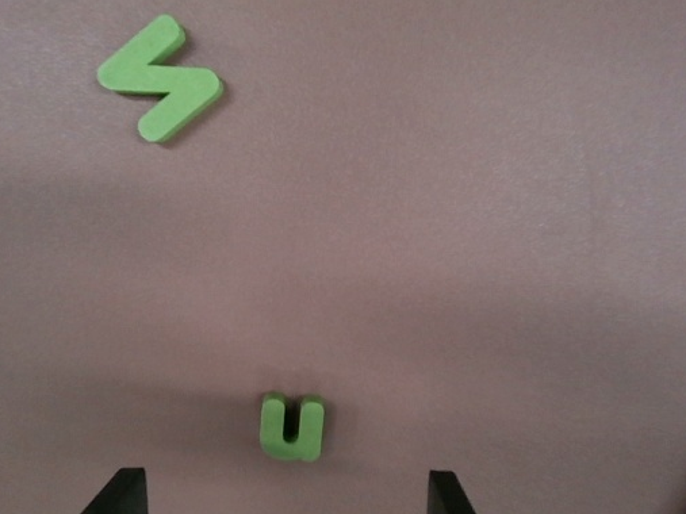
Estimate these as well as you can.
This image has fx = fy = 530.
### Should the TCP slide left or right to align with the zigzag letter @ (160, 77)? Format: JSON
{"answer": "left"}

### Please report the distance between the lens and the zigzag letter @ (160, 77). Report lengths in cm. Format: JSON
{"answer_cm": 17.0}

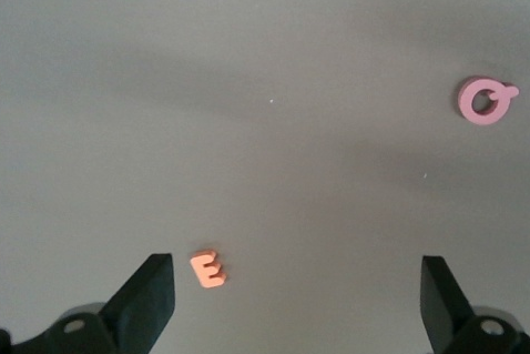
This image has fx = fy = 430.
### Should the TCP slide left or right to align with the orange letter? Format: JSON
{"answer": "left"}

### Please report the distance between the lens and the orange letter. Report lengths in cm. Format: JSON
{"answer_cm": 36.1}

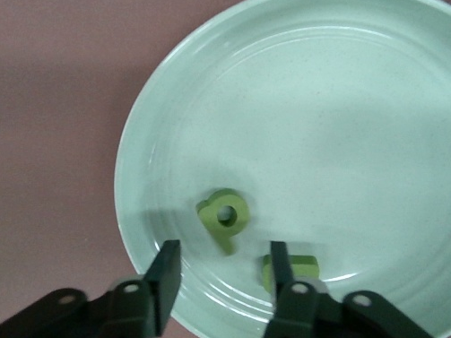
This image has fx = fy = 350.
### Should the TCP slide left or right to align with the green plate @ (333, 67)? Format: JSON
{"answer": "right"}

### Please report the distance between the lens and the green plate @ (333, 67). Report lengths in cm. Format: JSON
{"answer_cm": 16.2}

